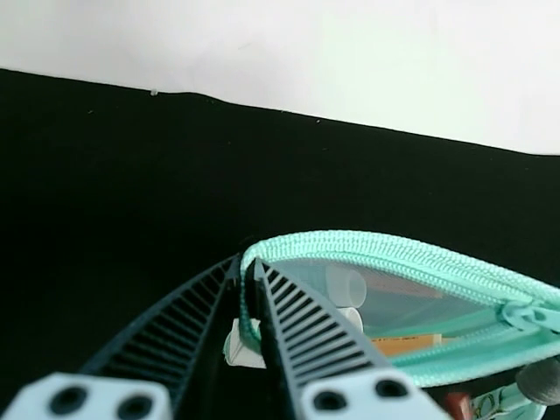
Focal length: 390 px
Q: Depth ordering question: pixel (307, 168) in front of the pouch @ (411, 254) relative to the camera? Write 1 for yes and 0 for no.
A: 0
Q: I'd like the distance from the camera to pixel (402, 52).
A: Close to 28.6 centimetres.
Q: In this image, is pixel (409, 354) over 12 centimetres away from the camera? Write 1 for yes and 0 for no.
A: 1
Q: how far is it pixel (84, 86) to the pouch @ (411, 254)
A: About 22.1 centimetres, straight-line.
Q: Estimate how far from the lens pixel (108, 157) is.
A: 25.0 centimetres from the camera.
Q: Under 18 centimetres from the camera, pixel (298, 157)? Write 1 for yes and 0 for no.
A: 0
